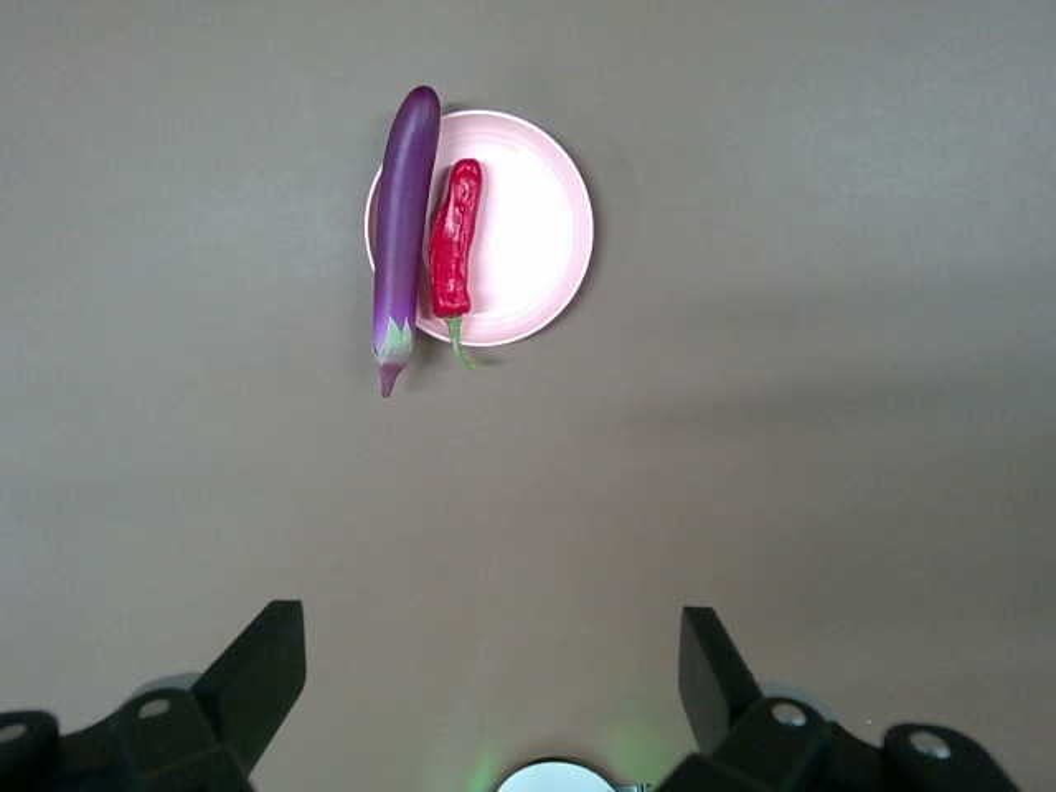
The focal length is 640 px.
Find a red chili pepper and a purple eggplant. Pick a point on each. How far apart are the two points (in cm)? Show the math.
Red chili pepper: pixel (456, 218), depth ≈ 53.6 cm
Purple eggplant: pixel (408, 160), depth ≈ 50.1 cm
Gap across the image ≈ 4.9 cm
Depth gap = 53.6 − 50.1 = 3.5 cm
Total distance = √(gap across the image² + depth gap²) = √(4.9² + 3.5²) = 6.0 cm
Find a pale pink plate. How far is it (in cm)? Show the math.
Location: (533, 240)
Edge pixels: (509, 116), (509, 342)
Apparent size = 342 − 116 = 226 px
Real size ≈ 19.0 cm
Depth = focal length × real size ÷ apparent size = 640 × 19.0 ÷ 226 = 53.8 cm
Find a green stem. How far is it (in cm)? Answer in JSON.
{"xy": [452, 320], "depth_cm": 56.7}
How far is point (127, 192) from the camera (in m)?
0.577
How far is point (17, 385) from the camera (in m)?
0.621
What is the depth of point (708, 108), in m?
0.545
